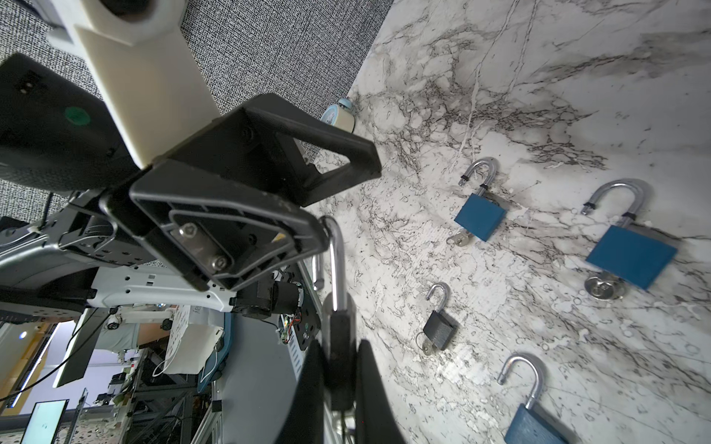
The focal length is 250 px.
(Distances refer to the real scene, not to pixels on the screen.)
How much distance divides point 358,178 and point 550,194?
241mm

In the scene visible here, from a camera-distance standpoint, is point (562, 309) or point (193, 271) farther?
point (562, 309)

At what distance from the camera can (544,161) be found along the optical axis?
26.3 cm

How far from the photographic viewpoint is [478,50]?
1.204 feet

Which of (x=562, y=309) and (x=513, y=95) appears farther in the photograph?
(x=513, y=95)

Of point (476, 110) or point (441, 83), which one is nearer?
point (476, 110)

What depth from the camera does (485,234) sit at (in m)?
0.28

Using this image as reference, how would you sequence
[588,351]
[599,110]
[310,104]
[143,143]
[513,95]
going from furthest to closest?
[310,104], [513,95], [599,110], [588,351], [143,143]

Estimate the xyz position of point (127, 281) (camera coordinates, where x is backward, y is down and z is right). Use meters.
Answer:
(-0.373, 0.097, -0.327)

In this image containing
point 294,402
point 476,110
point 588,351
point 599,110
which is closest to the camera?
point 294,402

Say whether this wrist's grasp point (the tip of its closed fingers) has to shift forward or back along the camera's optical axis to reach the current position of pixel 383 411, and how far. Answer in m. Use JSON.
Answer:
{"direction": "back", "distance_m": 0.033}

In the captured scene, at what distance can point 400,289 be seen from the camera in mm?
360

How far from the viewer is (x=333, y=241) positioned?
3.65 inches

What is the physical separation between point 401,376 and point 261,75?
0.66 meters

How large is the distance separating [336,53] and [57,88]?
645 mm

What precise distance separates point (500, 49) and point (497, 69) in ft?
0.10

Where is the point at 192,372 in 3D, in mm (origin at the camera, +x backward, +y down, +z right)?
(-856, 515, -526)

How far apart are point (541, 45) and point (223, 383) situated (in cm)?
101.7

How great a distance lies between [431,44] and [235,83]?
1.472 ft

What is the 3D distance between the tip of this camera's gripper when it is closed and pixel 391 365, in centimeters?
29.0

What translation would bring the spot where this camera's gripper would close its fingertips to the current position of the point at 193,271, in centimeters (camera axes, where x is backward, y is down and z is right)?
(-3.7, -2.1, -7.9)

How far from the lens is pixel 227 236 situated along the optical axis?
0.413 feet

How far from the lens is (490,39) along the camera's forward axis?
0.36 metres

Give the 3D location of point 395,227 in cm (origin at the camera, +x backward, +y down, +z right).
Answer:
(-40.0, 2.2, 8.1)

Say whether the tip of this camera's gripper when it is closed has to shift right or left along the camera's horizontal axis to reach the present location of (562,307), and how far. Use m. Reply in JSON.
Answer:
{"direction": "right", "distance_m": 0.196}

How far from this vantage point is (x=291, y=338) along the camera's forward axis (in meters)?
0.53

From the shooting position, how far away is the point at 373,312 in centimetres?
38.7
